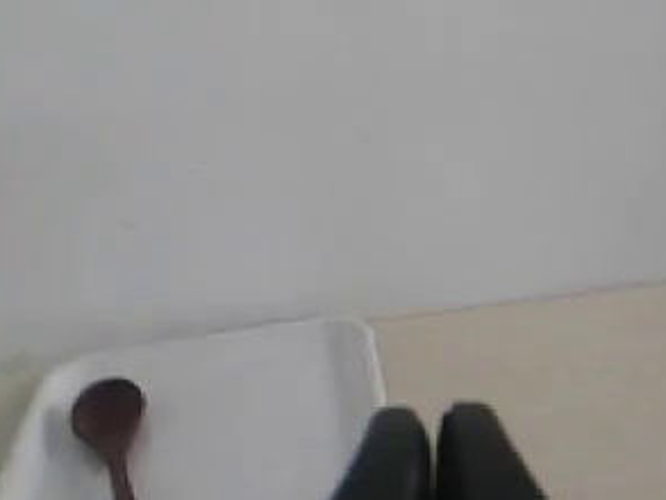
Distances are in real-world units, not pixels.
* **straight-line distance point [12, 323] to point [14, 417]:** 7 cm.
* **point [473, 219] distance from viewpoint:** 69 cm.
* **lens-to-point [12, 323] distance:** 72 cm.
